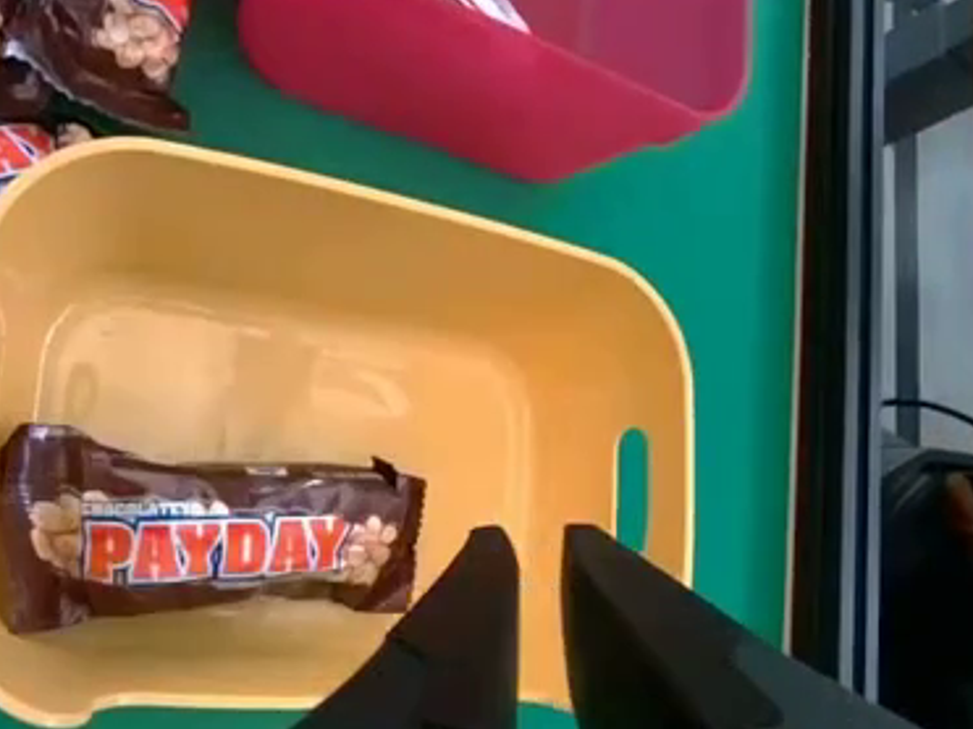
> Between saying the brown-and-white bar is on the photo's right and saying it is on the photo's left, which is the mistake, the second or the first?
the first
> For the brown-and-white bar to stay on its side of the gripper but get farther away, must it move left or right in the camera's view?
left
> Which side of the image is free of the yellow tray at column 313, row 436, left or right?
right
